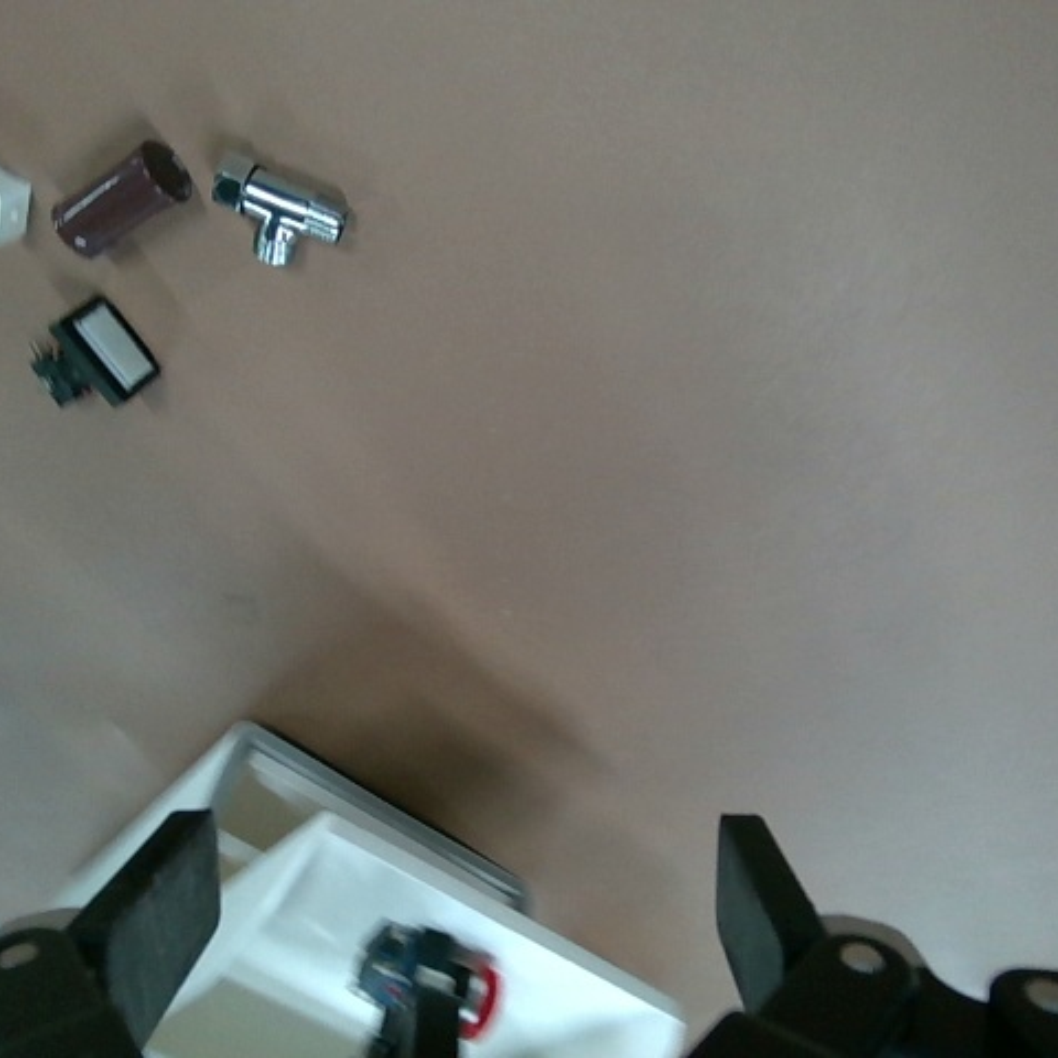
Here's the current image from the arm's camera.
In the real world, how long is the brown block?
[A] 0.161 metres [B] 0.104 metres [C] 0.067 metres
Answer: C
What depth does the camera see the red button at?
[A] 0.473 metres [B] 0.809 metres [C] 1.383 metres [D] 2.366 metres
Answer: A
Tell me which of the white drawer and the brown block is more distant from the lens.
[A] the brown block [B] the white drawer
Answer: B
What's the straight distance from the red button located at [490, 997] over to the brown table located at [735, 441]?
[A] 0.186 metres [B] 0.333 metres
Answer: B
